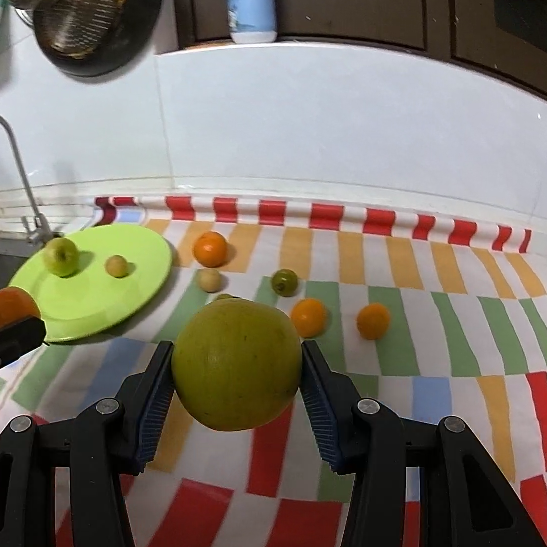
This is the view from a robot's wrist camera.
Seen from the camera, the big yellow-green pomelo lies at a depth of 9.2 centimetres.
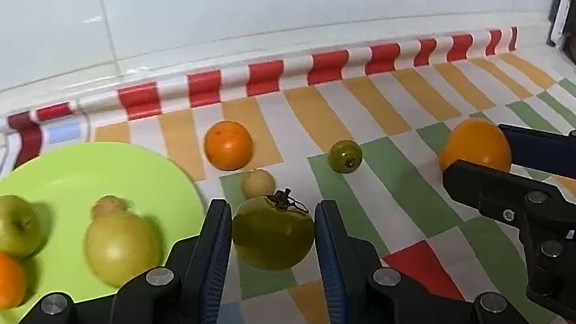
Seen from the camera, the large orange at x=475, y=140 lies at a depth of 14.0 centimetres.
